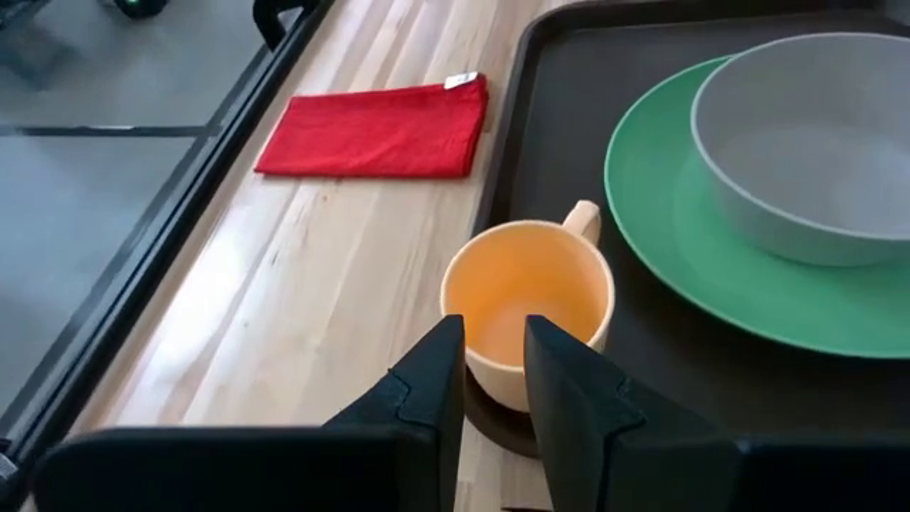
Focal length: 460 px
The camera's distance to the green plate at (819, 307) comes out to 0.27m.
Distance from the claw tips to the cup at (529, 269) is estimated at 0.17m.
In the wrist camera image, the vertical offset of the bowl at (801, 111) from the gripper's pointing line is 0.04m up.
To center on the bowl, the arm must translate right.
